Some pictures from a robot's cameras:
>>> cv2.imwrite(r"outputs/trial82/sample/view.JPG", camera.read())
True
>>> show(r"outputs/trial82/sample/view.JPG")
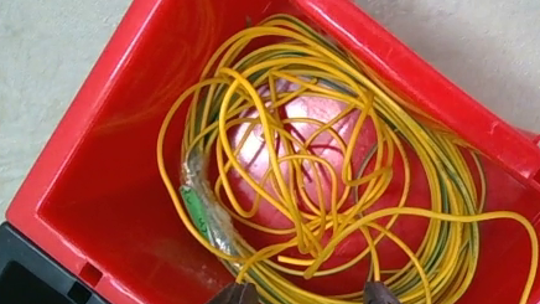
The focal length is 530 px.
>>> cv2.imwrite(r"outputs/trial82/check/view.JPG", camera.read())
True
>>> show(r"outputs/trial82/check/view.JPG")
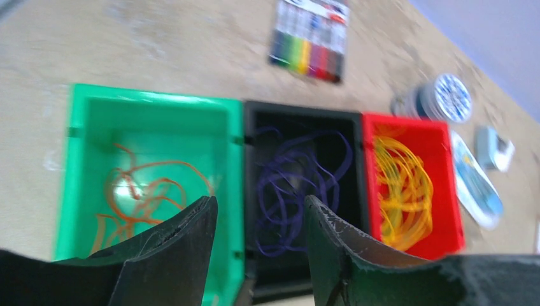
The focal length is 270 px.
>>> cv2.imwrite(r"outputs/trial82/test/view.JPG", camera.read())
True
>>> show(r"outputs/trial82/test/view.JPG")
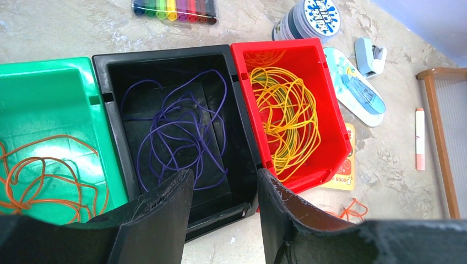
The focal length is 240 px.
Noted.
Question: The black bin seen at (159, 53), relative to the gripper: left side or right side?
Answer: left

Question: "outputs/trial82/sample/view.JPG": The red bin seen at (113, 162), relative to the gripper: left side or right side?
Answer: left

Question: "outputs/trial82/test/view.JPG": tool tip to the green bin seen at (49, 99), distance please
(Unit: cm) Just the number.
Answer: 18.0

